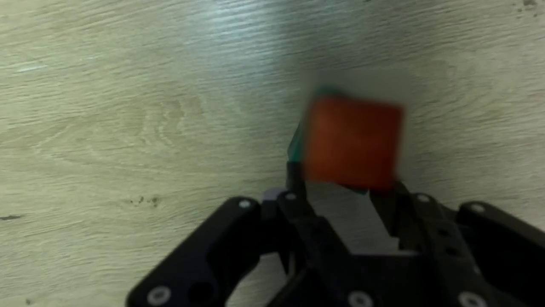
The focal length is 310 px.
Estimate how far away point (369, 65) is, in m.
0.221
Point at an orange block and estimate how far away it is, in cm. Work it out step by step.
Position in the image: (353, 143)
Edge pixels: (345, 185), (357, 98)
Apparent span = sqrt((357 - 345)^2 + (185 - 98)^2) = 88 px
Real span: about 4.2 cm
Distance from the camera = focal length * real span / apparent span = 310 * 4.2 / 88 = 14.8 cm
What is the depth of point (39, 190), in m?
0.238
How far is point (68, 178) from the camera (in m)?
0.236
